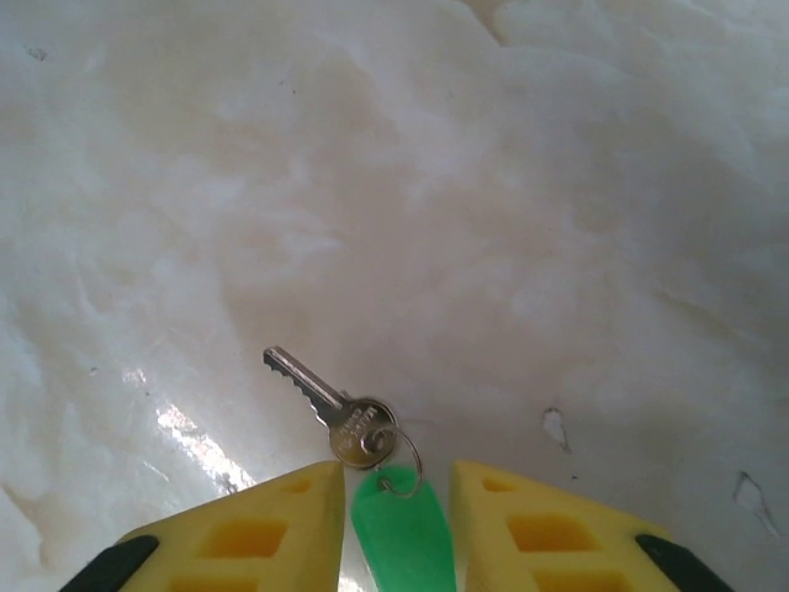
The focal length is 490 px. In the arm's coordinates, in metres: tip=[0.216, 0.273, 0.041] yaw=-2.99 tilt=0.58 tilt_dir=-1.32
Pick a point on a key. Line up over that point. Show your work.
Key: at (324, 401)
Going straight down, the gripper lands at: (404, 454)
Offset right in the picture ≈ -0.020 m
Offset up in the picture ≈ 0.014 m
Picture right, in the arm's axes = (cos(yaw), sin(yaw)) = (cos(-2.99), sin(-2.99)) = (-0.989, -0.151)
Picture up, in the arm's axes = (-sin(yaw), cos(yaw)) = (0.151, -0.989)
Move = offset right * picture right + offset up * picture up = -0.020 * (-0.989, -0.151) + 0.014 * (0.151, -0.989) = (0.022, -0.011) m
Goal = tip + move = (0.216, 0.273) + (0.022, -0.011) = (0.238, 0.262) m
Length of the move = sqrt(0.022^2 + (-0.011)^2) = 0.025 m
Lined up already (within 0.02 m)? 0.025 >= 0.02, so no
